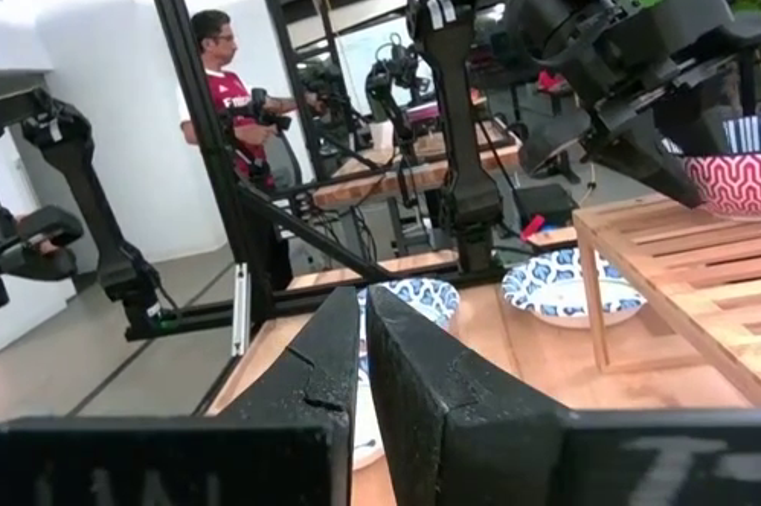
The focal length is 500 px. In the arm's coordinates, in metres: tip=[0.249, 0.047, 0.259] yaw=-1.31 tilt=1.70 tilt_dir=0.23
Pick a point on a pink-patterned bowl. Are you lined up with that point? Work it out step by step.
Pink-patterned bowl: at (754, 180)
Going straight down, the gripper lands: below the picture
Offset right in the picture ≈ 0.253 m
Offset up in the picture ≈ 0.209 m
Picture right, in the arm's axes = (cos(yaw), sin(yaw)) = (cos(-1.31), sin(-1.31)) = (0.258, -0.966)
Picture up, in the arm's axes = (-sin(yaw), cos(yaw)) = (0.966, 0.258)
Move = offset right × picture right + offset up × picture up = 0.253 × (0.258, -0.966) + 0.209 × (0.966, 0.258) = (0.267, -0.190) m
New position = tip + move = (0.249, 0.047) + (0.267, -0.190) = (0.516, -0.143) m
Length of the move = √(0.267² + (-0.190)²) = 0.328 m
Lined up (within 0.02 m)? 0.328 ≥ 0.02, so no
